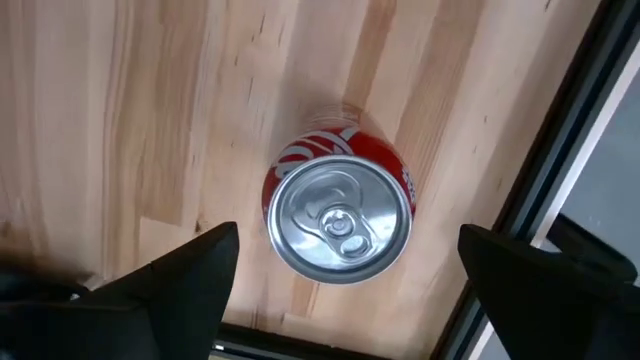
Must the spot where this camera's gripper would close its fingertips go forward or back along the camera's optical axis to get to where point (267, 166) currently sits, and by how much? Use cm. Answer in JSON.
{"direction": "forward", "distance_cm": 13.6}

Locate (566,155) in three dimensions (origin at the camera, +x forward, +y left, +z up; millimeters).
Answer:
(220, -165, 17)

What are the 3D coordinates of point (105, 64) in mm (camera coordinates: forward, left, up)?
(223, 154, 81)

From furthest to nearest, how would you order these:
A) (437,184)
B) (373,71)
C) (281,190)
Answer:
(437,184)
(373,71)
(281,190)

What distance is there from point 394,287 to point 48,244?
0.30 m

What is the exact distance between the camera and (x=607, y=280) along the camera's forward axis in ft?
0.22

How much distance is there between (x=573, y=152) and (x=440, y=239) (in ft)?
0.36

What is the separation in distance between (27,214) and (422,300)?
1.119 ft

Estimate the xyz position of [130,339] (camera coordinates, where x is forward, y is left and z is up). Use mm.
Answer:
(55, 34, -27)

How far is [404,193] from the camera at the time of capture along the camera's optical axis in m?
0.12

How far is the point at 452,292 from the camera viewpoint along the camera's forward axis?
0.911 ft

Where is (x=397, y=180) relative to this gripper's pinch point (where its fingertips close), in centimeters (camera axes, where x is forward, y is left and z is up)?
(0.6, -1.5, 1.8)

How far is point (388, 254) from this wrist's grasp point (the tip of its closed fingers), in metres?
0.02

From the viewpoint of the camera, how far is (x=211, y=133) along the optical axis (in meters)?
0.24

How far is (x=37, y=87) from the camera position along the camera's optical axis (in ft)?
0.75

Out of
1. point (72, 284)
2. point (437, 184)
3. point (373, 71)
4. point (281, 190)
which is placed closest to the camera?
point (281, 190)

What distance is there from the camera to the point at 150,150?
0.24 metres

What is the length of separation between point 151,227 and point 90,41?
0.14 meters

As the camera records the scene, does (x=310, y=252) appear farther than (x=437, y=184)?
No

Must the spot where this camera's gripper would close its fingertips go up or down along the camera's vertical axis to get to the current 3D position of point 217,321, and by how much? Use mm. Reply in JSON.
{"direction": "down", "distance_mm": 21}

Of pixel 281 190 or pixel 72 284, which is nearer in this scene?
pixel 281 190

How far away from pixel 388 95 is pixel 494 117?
0.251 ft

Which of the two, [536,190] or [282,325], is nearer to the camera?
[536,190]

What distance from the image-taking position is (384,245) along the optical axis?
0.405 ft

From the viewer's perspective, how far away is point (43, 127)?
9.43 inches

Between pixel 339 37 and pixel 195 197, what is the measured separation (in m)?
0.16

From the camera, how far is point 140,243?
27.2 cm
